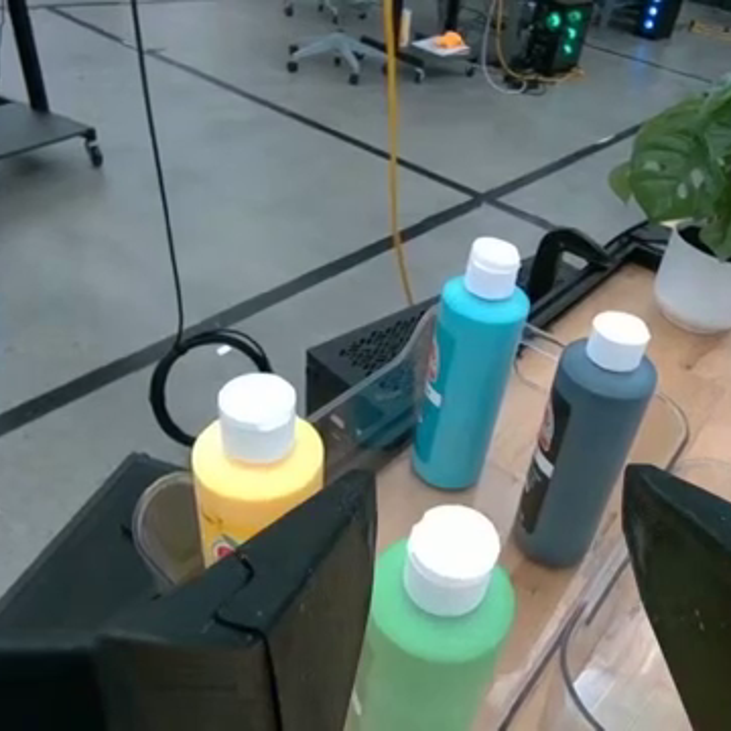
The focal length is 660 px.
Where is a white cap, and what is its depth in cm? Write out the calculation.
Pixel: (453, 545)
Edge pixels: (432, 611), (467, 507)
Apparent span = sqrt((467 - 432)^2 + (611 - 507)^2) = 110 px
Actual span: about 3.3 cm
Distance from the camera = focal length * actual span / apparent span = 660 * 3.3 / 110 = 19.8 cm
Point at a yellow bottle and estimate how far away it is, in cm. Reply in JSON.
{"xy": [258, 449], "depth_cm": 23.7}
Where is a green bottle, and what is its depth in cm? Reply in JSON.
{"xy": [443, 591], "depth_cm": 19.7}
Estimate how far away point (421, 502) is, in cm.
43.2
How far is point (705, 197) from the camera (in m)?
0.528
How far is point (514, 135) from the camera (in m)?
3.587
